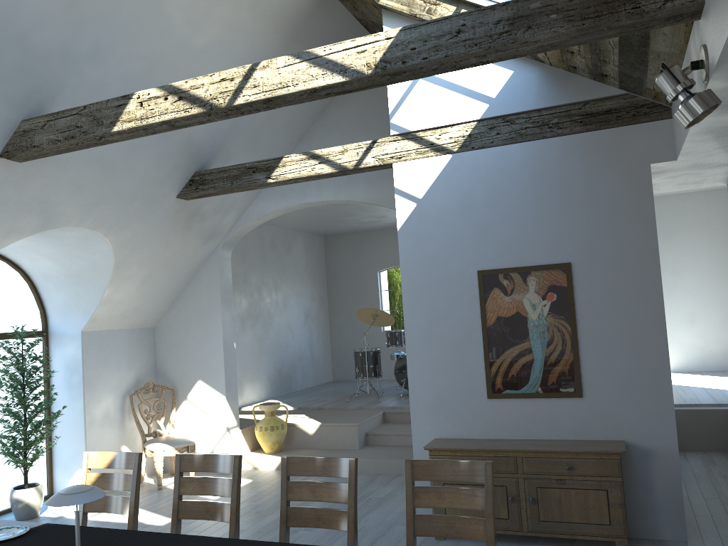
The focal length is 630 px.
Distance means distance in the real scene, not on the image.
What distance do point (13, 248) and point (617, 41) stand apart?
5.87 m

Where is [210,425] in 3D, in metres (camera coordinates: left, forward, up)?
(1.86, 7.64, -1.85)

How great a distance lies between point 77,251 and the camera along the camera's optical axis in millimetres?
6392

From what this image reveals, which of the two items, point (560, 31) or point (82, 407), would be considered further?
point (82, 407)

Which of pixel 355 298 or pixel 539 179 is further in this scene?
pixel 355 298

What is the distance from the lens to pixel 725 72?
2870 millimetres

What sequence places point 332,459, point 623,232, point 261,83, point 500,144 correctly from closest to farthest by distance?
point 332,459 < point 261,83 < point 623,232 < point 500,144

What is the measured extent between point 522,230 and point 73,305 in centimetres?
489

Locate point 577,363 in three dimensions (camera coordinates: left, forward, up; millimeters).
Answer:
(-1651, 4871, -700)

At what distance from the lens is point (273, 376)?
10.6 m

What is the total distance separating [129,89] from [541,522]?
4.57 metres

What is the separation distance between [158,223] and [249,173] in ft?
3.89

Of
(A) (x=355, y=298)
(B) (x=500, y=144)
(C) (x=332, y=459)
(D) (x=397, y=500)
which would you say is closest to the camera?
(C) (x=332, y=459)

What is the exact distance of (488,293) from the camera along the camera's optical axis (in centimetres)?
516

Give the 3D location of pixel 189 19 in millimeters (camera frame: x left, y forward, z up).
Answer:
(1361, 4915, 1976)

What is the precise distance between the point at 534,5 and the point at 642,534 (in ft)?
12.5

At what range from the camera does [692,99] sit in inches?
116

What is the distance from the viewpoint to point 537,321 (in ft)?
16.4

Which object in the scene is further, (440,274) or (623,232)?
(440,274)

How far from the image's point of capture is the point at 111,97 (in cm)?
492

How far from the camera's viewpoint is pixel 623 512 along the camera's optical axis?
14.5 feet

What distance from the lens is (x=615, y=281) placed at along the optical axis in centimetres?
480

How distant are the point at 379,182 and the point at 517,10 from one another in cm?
379
